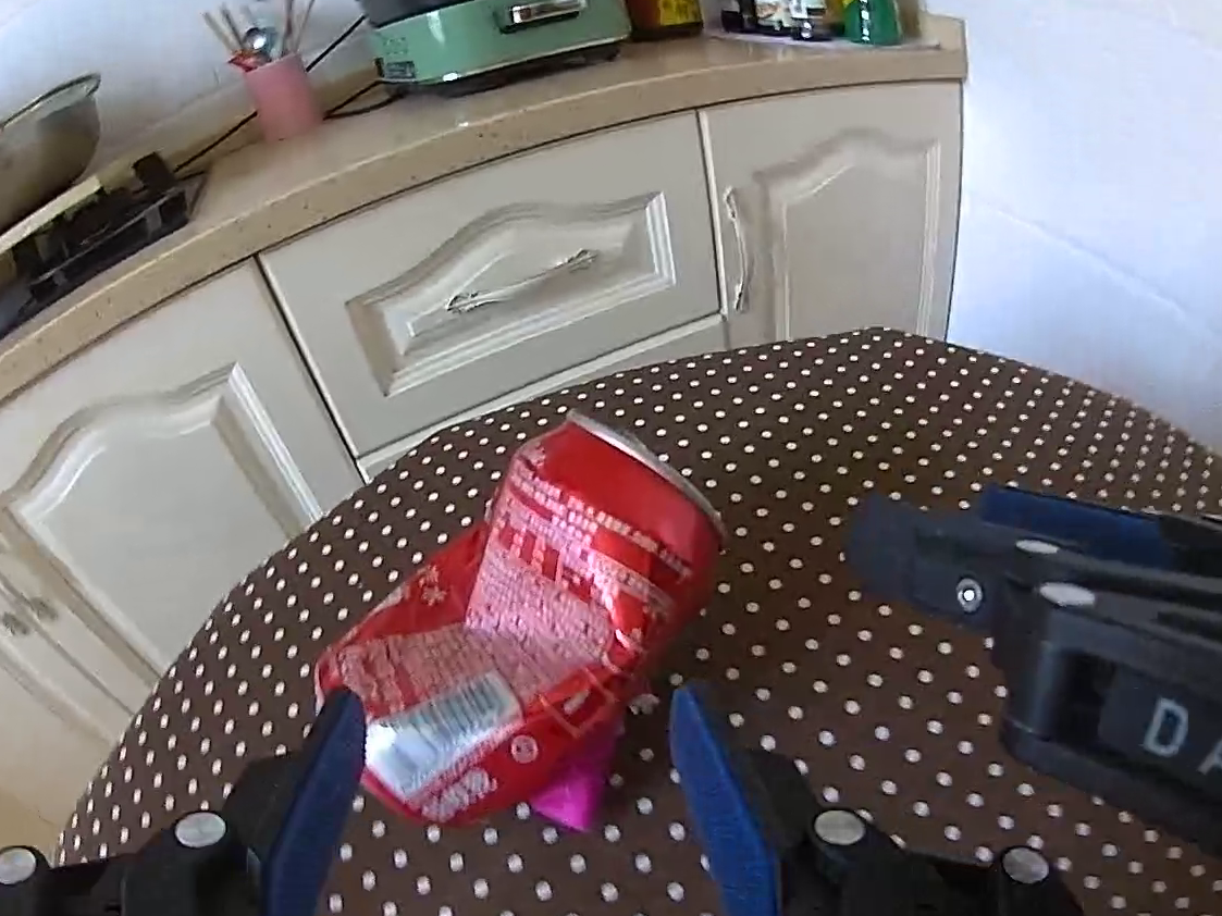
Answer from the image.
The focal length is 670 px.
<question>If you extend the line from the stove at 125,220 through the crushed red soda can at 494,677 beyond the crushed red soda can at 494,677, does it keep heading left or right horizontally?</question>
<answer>right</answer>
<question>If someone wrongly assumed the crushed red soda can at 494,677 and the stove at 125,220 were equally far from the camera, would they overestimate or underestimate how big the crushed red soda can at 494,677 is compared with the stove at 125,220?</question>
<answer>overestimate</answer>
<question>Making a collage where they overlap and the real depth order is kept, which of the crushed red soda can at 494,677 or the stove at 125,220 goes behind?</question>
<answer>the stove</answer>
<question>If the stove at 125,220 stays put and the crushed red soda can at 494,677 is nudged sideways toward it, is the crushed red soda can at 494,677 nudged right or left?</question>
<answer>left</answer>
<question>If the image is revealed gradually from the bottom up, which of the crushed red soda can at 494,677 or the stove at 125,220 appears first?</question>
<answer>the crushed red soda can</answer>
